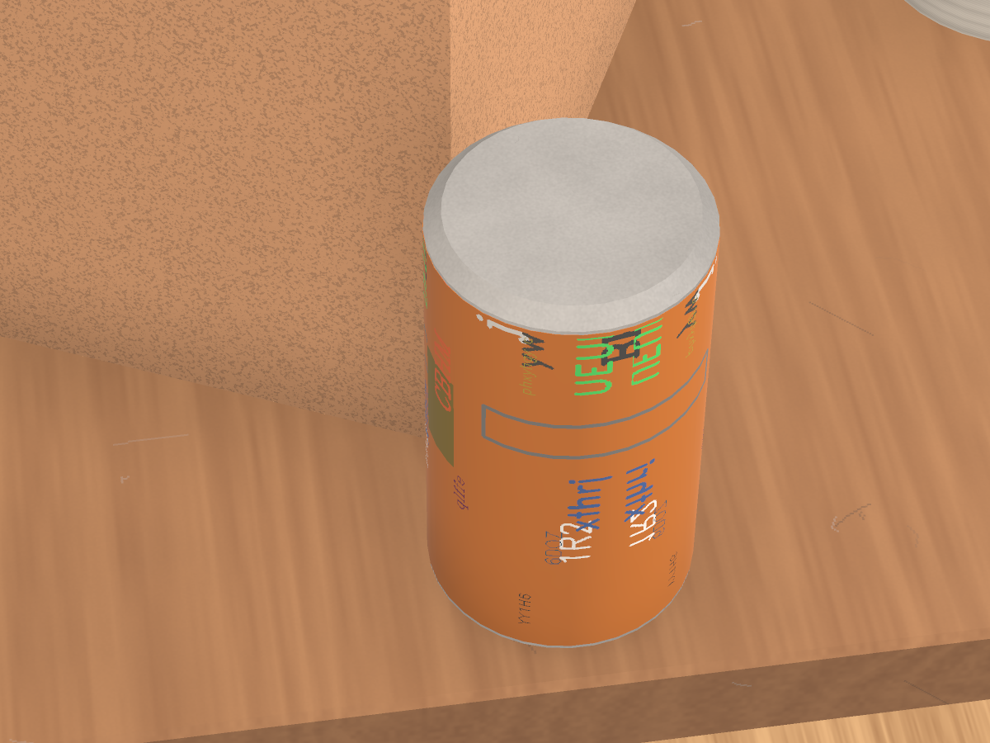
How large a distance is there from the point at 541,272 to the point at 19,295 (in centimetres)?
19.0

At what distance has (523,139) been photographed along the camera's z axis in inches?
28.57

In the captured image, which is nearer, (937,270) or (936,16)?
(937,270)

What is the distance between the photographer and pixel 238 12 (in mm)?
734

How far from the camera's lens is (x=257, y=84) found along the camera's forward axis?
74.9 cm

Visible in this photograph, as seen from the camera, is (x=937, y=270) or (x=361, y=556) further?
(x=937, y=270)

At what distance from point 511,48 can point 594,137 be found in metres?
0.07

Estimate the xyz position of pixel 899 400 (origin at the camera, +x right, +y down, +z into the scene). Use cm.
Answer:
(10.5, 0.8, 83.6)

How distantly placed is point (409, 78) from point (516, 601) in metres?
0.13

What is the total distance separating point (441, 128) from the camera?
2.433 ft

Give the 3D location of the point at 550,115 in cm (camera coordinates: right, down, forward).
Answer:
(1.5, -6.8, 85.3)

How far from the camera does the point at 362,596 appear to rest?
2.602 ft

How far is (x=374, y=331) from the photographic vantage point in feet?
2.63

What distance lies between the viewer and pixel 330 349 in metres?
0.81

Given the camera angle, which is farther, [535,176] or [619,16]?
[619,16]

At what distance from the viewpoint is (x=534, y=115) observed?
0.83m

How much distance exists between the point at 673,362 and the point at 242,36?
4.95 inches
